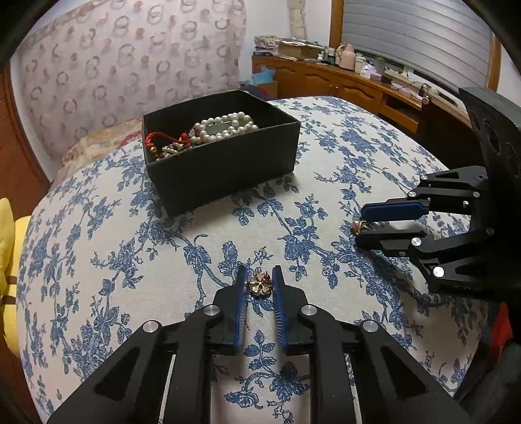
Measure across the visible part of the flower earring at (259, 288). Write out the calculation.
Real span: about 1.6 cm
Endpoints: (258, 273), (261, 297)
Span in the image = sqrt((261 - 258)^2 + (297 - 273)^2) = 24 px
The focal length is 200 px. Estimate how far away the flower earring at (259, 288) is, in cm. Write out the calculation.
Distance from the camera = focal length * real span / span in the image = 200 * 1.6 / 24 = 13.3 cm
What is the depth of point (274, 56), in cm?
146.0
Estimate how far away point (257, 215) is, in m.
0.164
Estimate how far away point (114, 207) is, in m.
0.169
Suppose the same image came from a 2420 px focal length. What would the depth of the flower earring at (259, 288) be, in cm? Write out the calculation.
Distance from the camera = focal length * real span / span in the image = 2420 * 1.6 / 24 = 161.3 cm
